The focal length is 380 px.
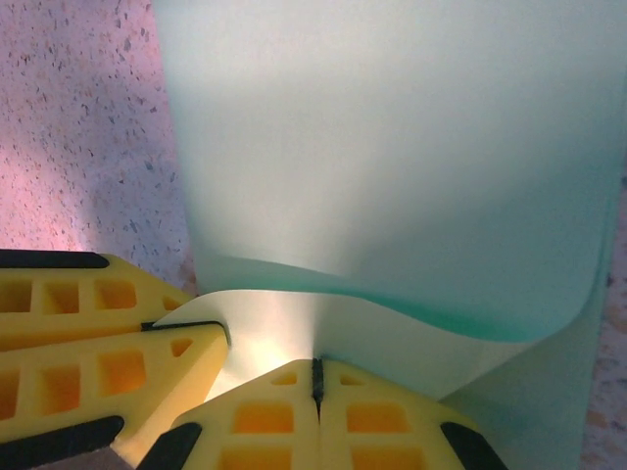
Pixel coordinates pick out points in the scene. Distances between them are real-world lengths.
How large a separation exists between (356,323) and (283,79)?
0.178ft

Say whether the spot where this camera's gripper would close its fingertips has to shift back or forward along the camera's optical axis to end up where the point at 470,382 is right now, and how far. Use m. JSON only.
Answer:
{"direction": "back", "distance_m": 0.022}

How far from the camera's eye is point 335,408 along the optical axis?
67mm

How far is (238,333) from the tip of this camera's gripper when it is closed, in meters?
0.026

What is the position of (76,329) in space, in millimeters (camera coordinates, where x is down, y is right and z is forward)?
(21, -56, 89)

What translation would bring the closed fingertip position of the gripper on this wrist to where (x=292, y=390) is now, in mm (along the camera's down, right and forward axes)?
(-5, -6, -18)

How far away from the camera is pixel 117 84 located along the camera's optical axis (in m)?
0.120

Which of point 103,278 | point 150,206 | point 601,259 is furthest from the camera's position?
point 150,206

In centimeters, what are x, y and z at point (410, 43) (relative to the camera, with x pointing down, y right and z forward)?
(-3.3, 1.6, 6.3)

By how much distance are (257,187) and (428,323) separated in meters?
0.050

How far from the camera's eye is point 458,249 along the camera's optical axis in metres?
0.067

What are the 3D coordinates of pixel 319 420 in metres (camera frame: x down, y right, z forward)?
(0.030, 0.001, 0.064)

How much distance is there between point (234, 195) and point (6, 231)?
8.49 inches

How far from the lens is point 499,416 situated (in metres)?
0.070

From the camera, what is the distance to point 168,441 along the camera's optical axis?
58mm

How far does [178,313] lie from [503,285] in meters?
0.078

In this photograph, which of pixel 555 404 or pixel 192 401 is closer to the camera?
pixel 555 404

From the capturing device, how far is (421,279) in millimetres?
73

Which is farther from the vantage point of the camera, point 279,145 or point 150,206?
point 150,206

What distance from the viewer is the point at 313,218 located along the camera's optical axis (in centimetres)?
8.5

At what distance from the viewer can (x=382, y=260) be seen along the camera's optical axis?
7.7cm

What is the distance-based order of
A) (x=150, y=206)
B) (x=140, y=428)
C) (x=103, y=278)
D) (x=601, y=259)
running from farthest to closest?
1. (x=150, y=206)
2. (x=103, y=278)
3. (x=140, y=428)
4. (x=601, y=259)

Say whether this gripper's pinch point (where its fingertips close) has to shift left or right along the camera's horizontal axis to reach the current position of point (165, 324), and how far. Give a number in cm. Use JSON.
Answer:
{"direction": "left", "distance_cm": 4.0}

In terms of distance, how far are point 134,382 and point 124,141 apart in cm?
7.7

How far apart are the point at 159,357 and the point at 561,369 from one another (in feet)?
0.272

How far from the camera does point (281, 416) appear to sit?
0.071 m

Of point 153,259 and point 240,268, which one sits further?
point 153,259
